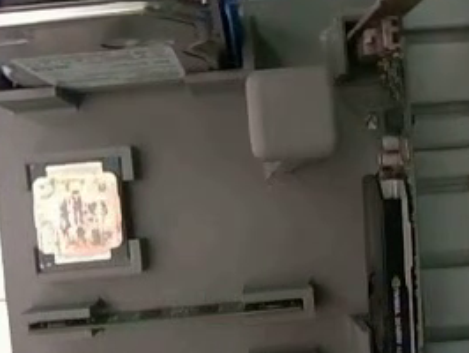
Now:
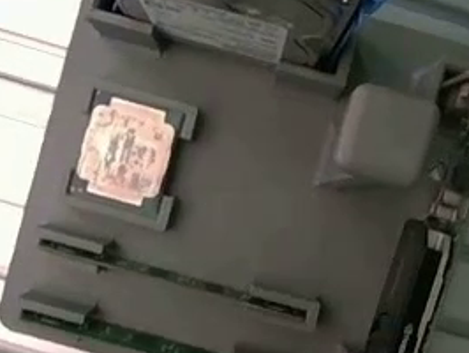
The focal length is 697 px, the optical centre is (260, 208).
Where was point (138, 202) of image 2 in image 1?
[107, 255]
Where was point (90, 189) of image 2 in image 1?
[58, 260]
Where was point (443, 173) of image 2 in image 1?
[377, 122]
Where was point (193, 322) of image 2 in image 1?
[202, 347]
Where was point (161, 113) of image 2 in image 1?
[97, 165]
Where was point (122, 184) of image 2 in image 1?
[86, 244]
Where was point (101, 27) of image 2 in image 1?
[10, 105]
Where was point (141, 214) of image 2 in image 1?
[115, 265]
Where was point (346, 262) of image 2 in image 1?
[324, 237]
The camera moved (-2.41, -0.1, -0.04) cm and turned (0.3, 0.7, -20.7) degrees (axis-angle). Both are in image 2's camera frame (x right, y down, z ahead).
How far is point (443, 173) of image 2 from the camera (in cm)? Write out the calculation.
Same point in image 1: (377, 122)
Lens distortion: small
Without the rotation = (377, 122) rotated by (-0.3, -0.7, 20.7) degrees = (391, 171)
Parallax in x = 391 − 443 = -52 px
Pixels from centre = 391 − 260 = 131 px
Depth = (focal length × move right − pixels from centre × move ahead) ÷ parallax = (697 × (-2.41) − 131 × (-0.04)) ÷ (-52) = (-1679.77 − (-5.24)) ÷ (-52) = -1674.53 ÷ (-52) = 32.2 cm
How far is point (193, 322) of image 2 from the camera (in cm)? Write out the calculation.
Same point in image 1: (202, 347)
Lens distortion: small
Without the rotation = (202, 347) rotated by (-0.3, -0.7, 20.7) degrees = (147, 320)
Parallax in x = 147 − 193 = -46 px
Pixels from centre = 147 − 260 = -113 px
Depth = (focal length × move right − pixels from centre × move ahead) ÷ parallax = (697 × (-2.41) − (-113) × (-0.04)) ÷ (-46) = (-1679.77 − 4.52) ÷ (-46) = -1684.29 ÷ (-46) = 36.6 cm
